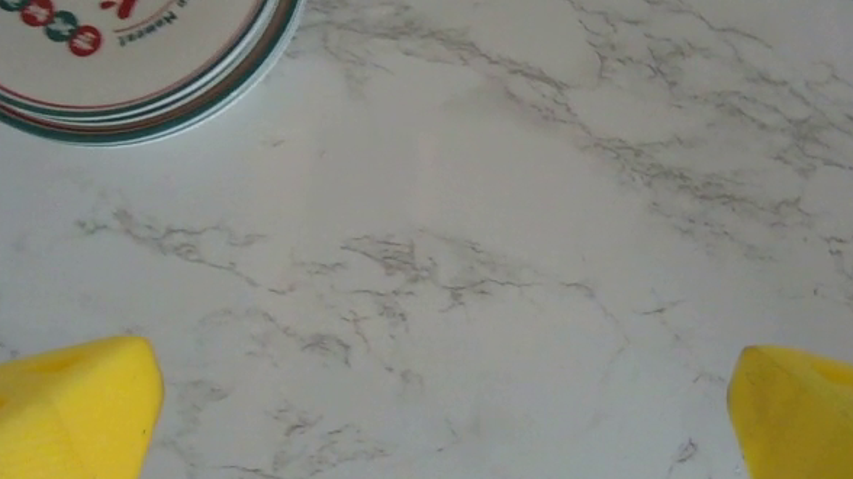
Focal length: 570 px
A card covers exactly one half of the image, right or left. Which half must it be if the part of the round plate at pixel (270,48) is hidden?
Left
Hooking the round plate at pixel (270,48) and towing it leftward across the picture would take it which way, away from the centre or toward the centre?
Away from the centre
